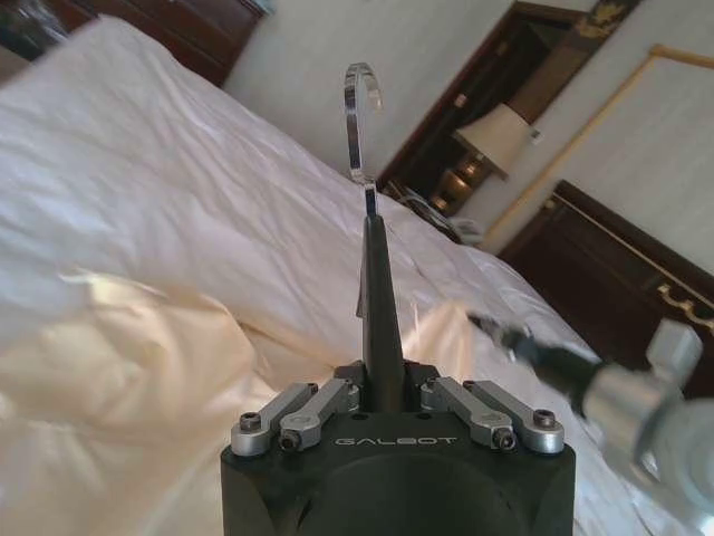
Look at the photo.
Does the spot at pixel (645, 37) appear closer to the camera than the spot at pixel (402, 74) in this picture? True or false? true
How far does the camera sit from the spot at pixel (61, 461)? 0.29 m
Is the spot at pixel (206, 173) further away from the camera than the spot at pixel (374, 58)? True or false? false
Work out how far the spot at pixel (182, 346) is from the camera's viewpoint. 0.43 m
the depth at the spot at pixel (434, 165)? 3.97 m
